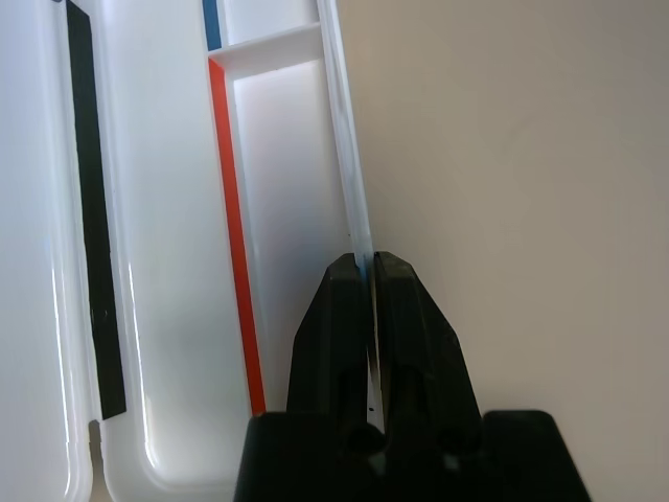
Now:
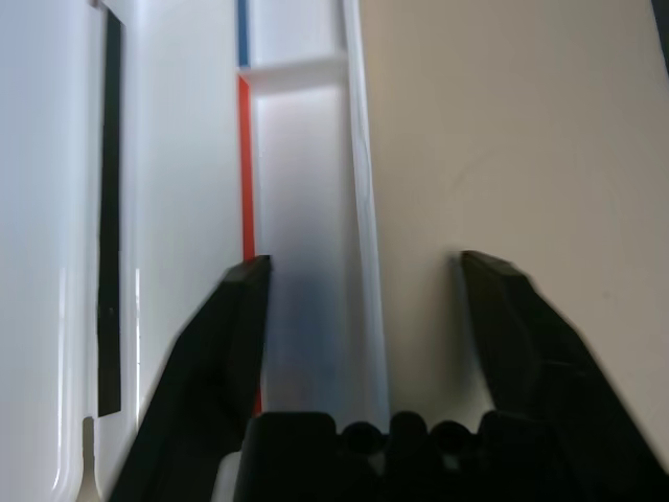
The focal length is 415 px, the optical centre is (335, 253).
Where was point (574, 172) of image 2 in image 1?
[618, 123]
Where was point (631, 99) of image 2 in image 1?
out of view
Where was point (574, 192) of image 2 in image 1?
[619, 145]
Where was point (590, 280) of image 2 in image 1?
[642, 234]
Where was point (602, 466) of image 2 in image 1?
on the gripper
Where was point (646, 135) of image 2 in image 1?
out of view
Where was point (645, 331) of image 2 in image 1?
out of view
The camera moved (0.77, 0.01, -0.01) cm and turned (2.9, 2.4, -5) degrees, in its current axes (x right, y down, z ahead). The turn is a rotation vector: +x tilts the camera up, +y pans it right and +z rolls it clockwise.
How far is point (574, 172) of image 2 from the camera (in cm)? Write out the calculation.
Same point in image 1: (618, 123)
Lens distortion: small
Without the rotation = (618, 123) rotated by (-2.9, -2.4, 5) degrees = (599, 172)
Disparity in x = 599 − 574 = 25 px
Pixels from centre = 599 − 335 = 264 px
Depth = (focal length × move right − pixels from centre × move ahead) ÷ disparity = (415 × 0.77 − 264 × (-0.01)) ÷ 25 = (319.55 − (-2.64)) ÷ 25 = 322.19 ÷ 25 = 12.9 cm
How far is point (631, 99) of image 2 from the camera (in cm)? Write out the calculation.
Same point in image 1: out of view, so can't triangulate
Depth by eye ≈ 13.0 cm
